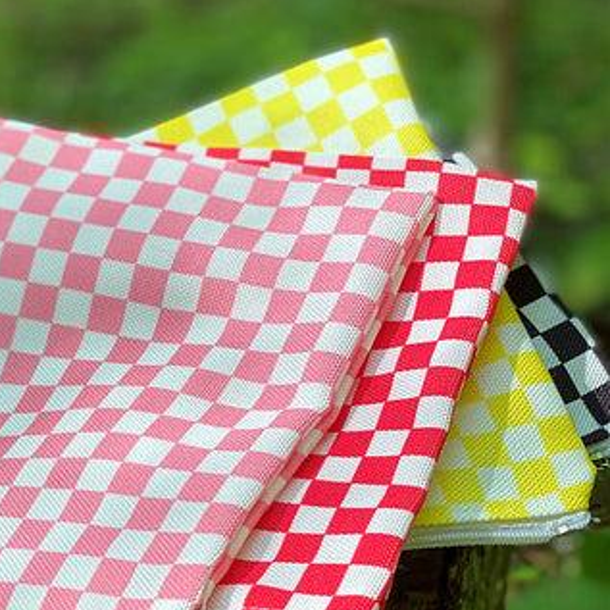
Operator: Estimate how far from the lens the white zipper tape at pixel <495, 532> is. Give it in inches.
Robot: Approximately 29in
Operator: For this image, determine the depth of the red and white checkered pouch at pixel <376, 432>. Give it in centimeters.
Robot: Approximately 73cm
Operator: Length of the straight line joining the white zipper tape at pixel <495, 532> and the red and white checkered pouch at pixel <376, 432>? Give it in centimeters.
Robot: Approximately 6cm
